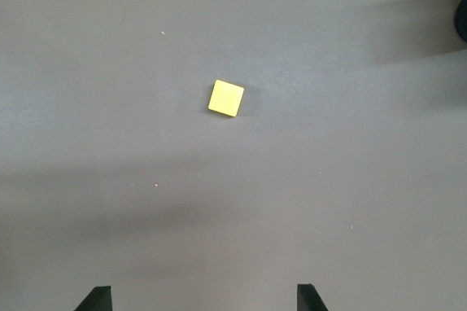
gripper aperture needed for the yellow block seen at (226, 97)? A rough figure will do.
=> 48 mm
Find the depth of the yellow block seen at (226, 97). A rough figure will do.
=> 530 mm
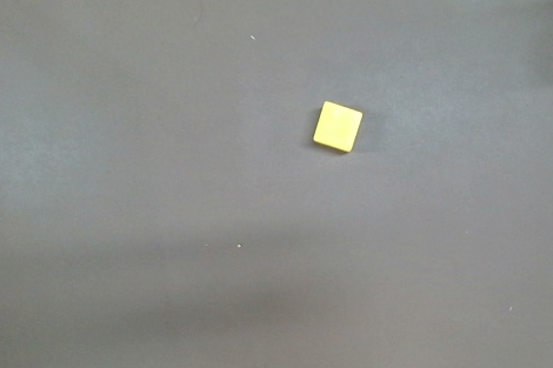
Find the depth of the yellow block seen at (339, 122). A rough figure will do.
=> 560 mm
